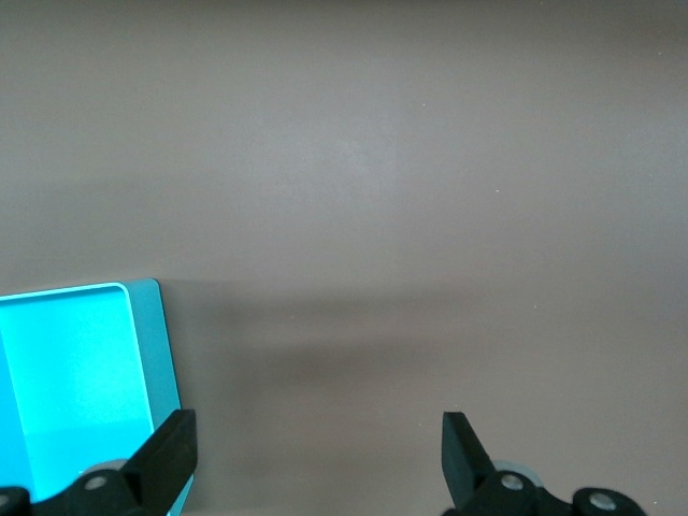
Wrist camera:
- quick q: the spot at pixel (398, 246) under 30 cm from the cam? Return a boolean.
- False
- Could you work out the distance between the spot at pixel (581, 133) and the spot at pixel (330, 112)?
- 34.4 cm.
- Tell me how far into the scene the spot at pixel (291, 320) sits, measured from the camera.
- 58.1 cm.
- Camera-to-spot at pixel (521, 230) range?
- 57.9 cm.
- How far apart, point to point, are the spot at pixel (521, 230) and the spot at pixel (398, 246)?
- 17.4 cm.
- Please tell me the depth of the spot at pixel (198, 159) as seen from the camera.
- 55.7 cm.
